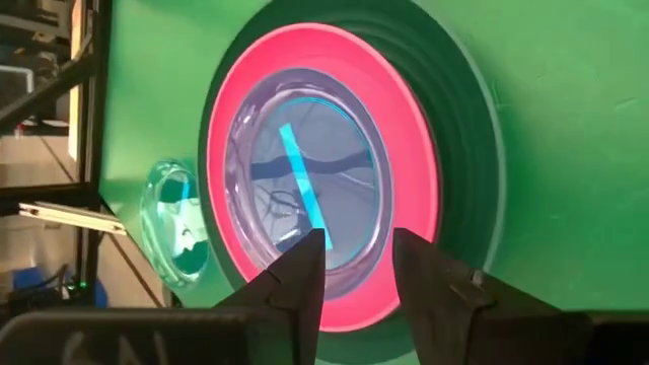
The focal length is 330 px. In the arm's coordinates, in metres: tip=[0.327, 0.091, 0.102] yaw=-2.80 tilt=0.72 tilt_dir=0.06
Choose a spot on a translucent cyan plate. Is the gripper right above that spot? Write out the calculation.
Translucent cyan plate: at (174, 234)
Where the gripper would land: (433, 210)
Offset right in the picture ≈ -0.329 m
Offset up in the picture ≈ -0.091 m
Picture right, in the arm's axes = (cos(yaw), sin(yaw)) = (cos(-2.80), sin(-2.80)) = (-0.942, -0.335)
Picture up, in the arm's axes = (-sin(yaw), cos(yaw)) = (0.335, -0.942)
Move = offset right × picture right + offset up × picture up = -0.329 × (-0.942, -0.335) + (-0.091) × (0.335, -0.942) = (0.279, 0.196) m
New position = tip + move = (0.327, 0.091) + (0.279, 0.196) = (0.606, 0.287) m
Distance to move = √(0.279² + 0.196²) = 0.341 m
Lined up (within 0.02 m)? 0.341 ≥ 0.02, so no
